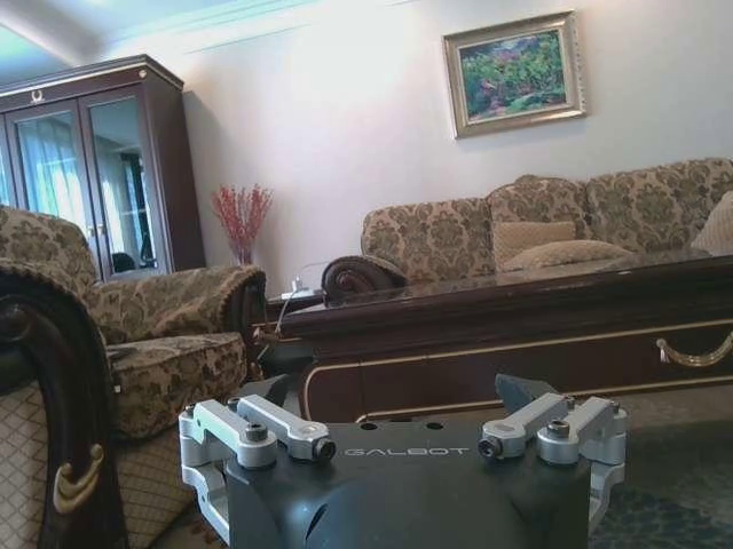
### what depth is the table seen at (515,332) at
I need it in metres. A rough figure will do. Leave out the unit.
0.8

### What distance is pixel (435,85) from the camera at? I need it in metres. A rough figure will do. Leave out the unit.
2.9

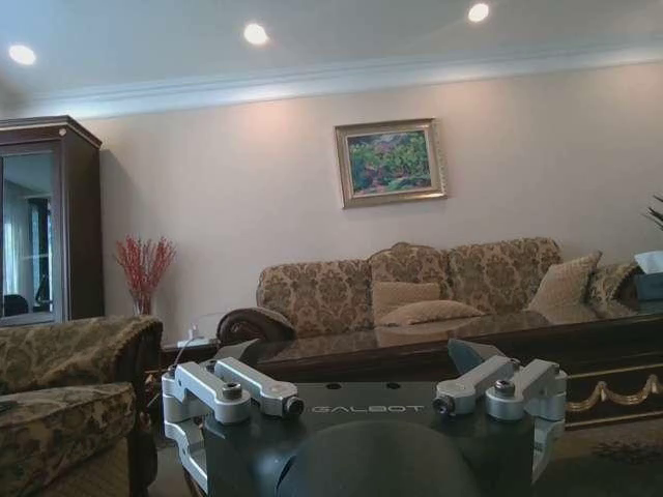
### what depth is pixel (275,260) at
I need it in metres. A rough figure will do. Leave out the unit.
3.0

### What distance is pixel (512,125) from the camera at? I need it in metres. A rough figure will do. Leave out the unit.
3.2

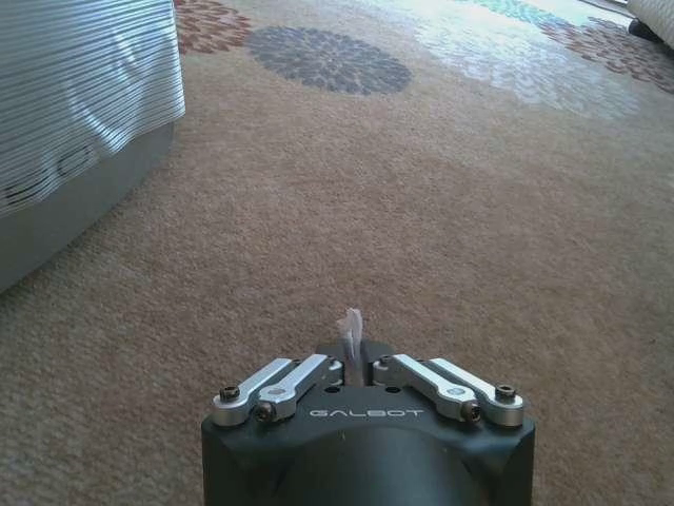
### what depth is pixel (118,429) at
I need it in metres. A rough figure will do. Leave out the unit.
0.2

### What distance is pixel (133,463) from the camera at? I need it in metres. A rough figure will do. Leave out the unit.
0.2

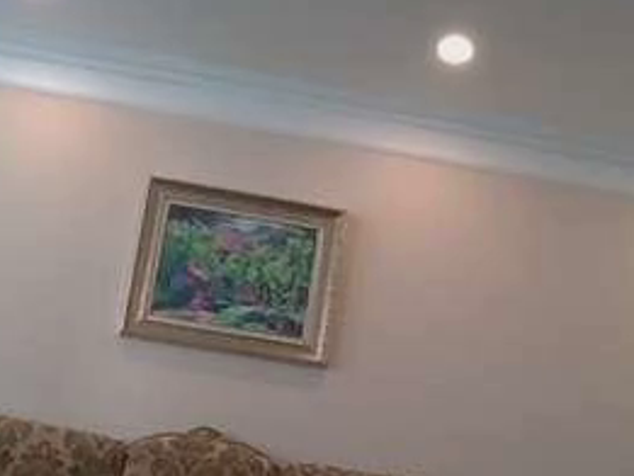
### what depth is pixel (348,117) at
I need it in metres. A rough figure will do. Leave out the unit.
4.1

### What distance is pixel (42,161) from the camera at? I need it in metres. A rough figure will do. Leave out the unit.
3.8

